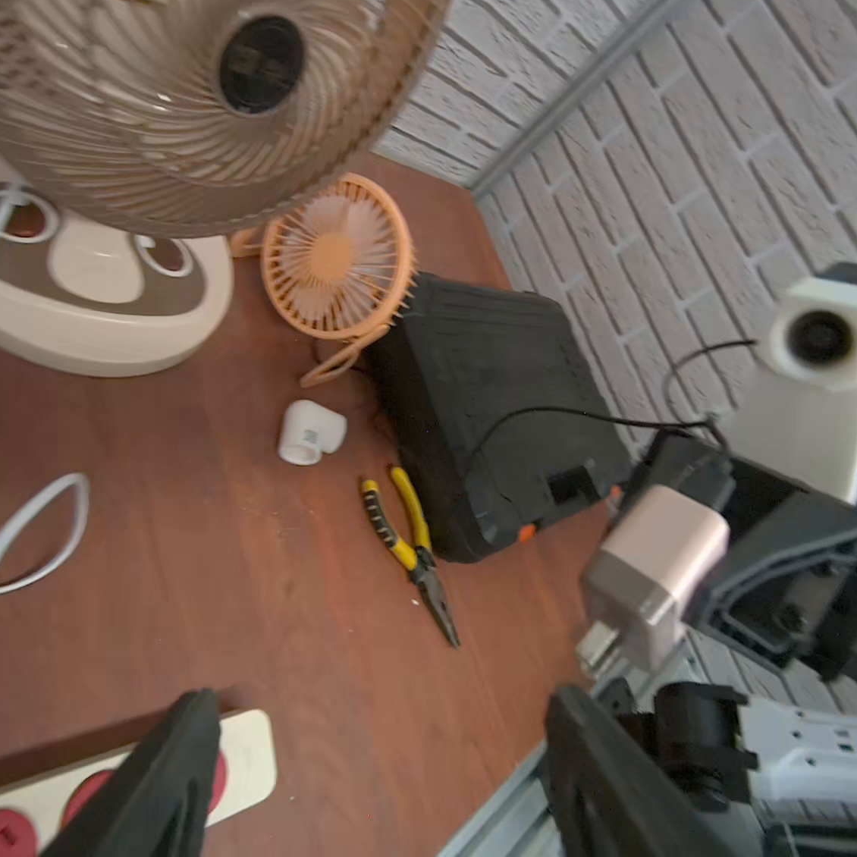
What would it take, sideways and vertically, for the arm to point at the beige desk fan at (157, 65)?
left: 10 cm; up: 11 cm

hmm, the small white block at (312, 434)... left of my hand or right?
left

What's the approach-axis offset to the small white block at (312, 434) from the fingertips?
29 cm

what depth is the beige desk fan at (157, 65) at
21 cm

